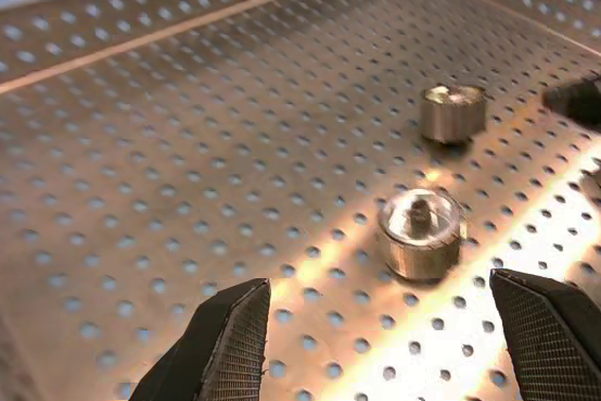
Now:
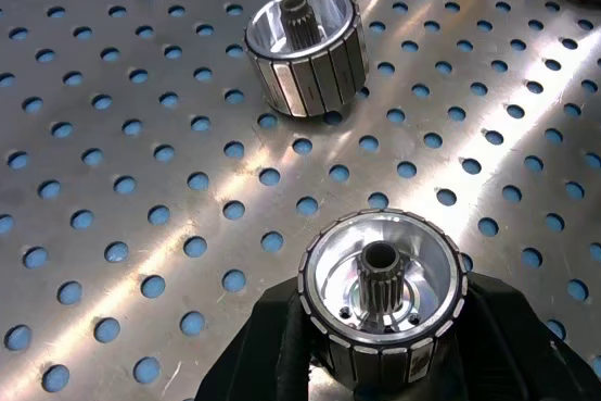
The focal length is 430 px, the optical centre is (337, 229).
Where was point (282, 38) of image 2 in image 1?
[401, 219]
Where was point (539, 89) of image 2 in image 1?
[590, 270]
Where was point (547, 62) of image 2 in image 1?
[596, 248]
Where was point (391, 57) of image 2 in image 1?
[474, 232]
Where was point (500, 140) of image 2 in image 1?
hidden
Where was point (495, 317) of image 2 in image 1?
on the gripper
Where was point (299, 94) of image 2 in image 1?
[412, 261]
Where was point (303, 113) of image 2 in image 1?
[410, 273]
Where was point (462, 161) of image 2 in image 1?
hidden
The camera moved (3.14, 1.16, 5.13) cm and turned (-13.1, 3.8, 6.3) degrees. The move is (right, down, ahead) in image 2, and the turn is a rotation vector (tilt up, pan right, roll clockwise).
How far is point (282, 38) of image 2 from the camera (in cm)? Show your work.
Same point in image 1: (401, 219)
Lens distortion: small
With the camera's turn undone = (401, 219) rotated by (13.1, -3.8, -6.3) degrees = (367, 113)
Shift in x = 367 - 282 = 85 px
Pixels from centre = 367 - 337 = 30 px
Depth = (focal length * move right - pixels from centre * move ahead) / shift = (430 * 3.14 - 30 * 5.13) / 85 = (1350.2 - 153.9) / 85 = 1196.3 / 85 = 14.1 cm
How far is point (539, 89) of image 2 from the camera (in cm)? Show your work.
Same point in image 1: (590, 270)
Lens distortion: small
With the camera's turn undone = (590, 270) rotated by (13.1, -3.8, -6.3) degrees = (553, 146)
Shift in y = 146 - 89 = 57 px
Pixels from centre = 146 - 229 = -83 px
Depth = (focal length * move down - pixels from centre * move ahead) / shift = (430 * 1.16 - (-83) * 5.13) / 57 = (498.8 - (-425.79)) / 57 = 924.59 / 57 = 16.2 cm
